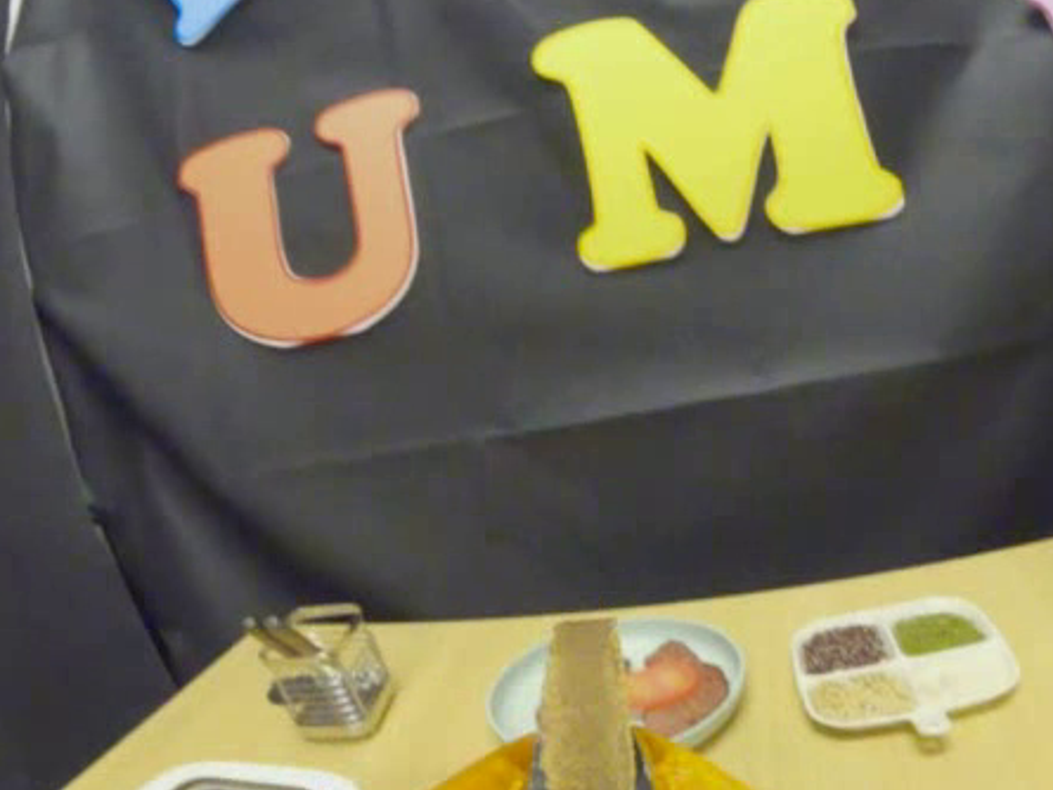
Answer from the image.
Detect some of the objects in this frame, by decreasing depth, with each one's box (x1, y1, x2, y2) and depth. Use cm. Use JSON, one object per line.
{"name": "orange letter U", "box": [177, 88, 419, 348], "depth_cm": 84.1}
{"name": "blue plate", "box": [487, 617, 745, 747], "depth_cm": 57.0}
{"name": "metal utensil holder", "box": [253, 603, 395, 740], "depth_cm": 54.5}
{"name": "white divided tray", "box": [790, 596, 1020, 738], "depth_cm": 47.4}

